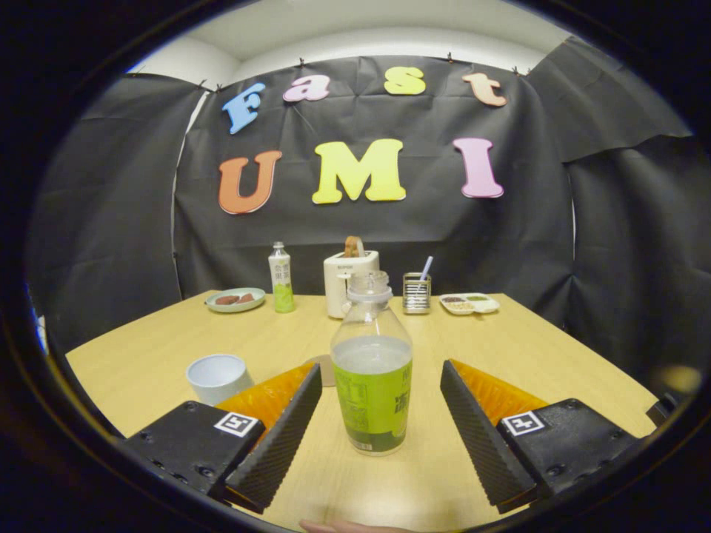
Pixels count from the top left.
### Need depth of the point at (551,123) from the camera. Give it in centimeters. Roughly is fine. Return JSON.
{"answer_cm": 58}

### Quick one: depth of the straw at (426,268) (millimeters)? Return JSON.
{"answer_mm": 675}

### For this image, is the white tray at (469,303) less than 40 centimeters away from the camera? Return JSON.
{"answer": false}

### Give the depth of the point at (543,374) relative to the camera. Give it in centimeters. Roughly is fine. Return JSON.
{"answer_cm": 24}

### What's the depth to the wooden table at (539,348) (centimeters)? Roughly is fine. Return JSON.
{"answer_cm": 33}

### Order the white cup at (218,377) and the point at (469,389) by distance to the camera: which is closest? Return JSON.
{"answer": "point at (469,389)"}

